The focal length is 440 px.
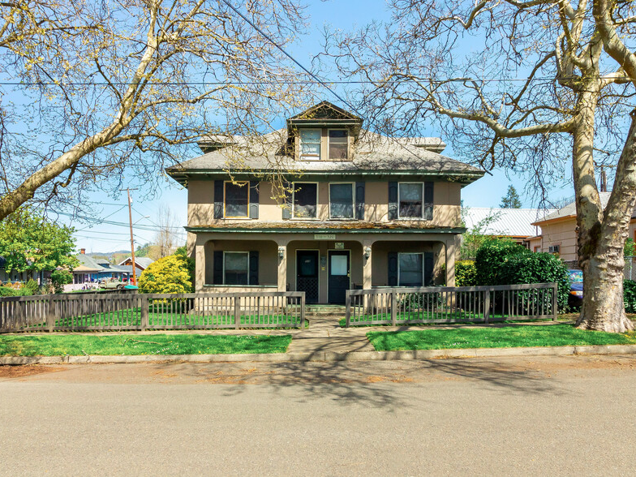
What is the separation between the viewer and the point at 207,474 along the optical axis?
3.84 m

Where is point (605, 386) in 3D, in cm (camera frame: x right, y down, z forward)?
(438, 226, 658)

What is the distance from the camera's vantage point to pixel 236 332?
1288 cm

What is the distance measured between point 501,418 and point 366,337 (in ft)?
20.6

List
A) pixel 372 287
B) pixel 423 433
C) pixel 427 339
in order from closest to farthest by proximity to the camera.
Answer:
pixel 423 433
pixel 427 339
pixel 372 287

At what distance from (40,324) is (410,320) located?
11.1m

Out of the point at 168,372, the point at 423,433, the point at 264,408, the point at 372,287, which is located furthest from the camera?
the point at 372,287

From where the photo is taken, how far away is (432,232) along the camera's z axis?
17.8 m

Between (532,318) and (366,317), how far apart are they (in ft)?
16.5

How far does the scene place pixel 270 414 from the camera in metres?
5.51

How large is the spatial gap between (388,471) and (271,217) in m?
16.0

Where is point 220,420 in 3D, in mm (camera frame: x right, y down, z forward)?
(-1165, 2178, 5326)

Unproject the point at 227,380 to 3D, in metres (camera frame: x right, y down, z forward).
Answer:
(-1.56, 2.44, 7.69)

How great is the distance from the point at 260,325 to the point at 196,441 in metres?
8.76

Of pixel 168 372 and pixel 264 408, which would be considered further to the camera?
pixel 168 372

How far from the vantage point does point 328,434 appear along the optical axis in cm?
474

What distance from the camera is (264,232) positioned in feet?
58.8

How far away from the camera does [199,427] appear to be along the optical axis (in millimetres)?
5067

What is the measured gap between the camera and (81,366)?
9.38 m

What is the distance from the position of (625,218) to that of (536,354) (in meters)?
4.01

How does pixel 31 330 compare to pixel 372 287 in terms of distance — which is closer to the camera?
pixel 31 330

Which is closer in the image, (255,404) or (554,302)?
(255,404)

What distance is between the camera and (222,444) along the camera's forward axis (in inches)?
179
